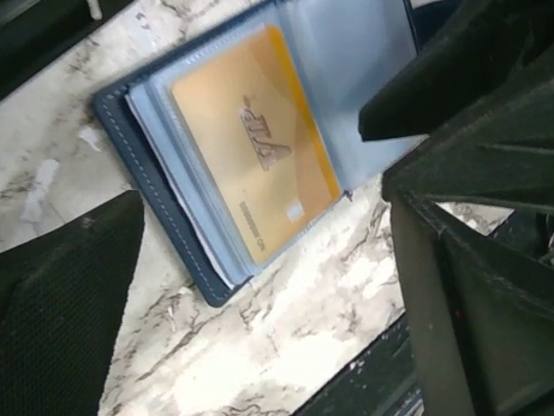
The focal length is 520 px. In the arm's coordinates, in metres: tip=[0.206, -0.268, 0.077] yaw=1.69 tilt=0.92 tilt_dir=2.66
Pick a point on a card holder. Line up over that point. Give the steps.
Card holder: pixel (338, 16)
Spot straight below the gripper: (179, 167)
Offset right in the image ≈ 0.077 m
Offset up in the image ≈ 0.058 m
Image right, in the arm's axes = (cos(yaw), sin(yaw)) = (cos(1.69), sin(1.69)) = (-0.119, 0.993)
Image up, in the arm's axes = (-sin(yaw), cos(yaw)) = (-0.993, -0.119)
Move = offset right × image right + offset up × image up = 0.077 × (-0.119, 0.993) + 0.058 × (-0.993, -0.119) = (-0.067, 0.070) m
New position = tip + move = (0.206, -0.268) + (-0.067, 0.070) = (0.139, -0.198) m
Distance to move = √((-0.067)² + 0.070²) = 0.097 m
Lined up already (within 0.02 m)? 0.097 ≥ 0.02, so no
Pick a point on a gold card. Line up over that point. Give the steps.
Gold card: pixel (239, 96)
Spot straight below the gripper: (179, 167)
Offset right in the image ≈ 0.025 m
Offset up in the image ≈ 0.025 m
Image right, in the arm's axes = (cos(yaw), sin(yaw)) = (cos(1.69), sin(1.69)) = (-0.119, 0.993)
Image up, in the arm's axes = (-sin(yaw), cos(yaw)) = (-0.993, -0.119)
Move = offset right × image right + offset up × image up = 0.025 × (-0.119, 0.993) + 0.025 × (-0.993, -0.119) = (-0.028, 0.022) m
New position = tip + move = (0.206, -0.268) + (-0.028, 0.022) = (0.178, -0.246) m
Distance to move = √((-0.028)² + 0.022²) = 0.036 m
Lined up already (within 0.02 m)? 0.036 ≥ 0.02, so no
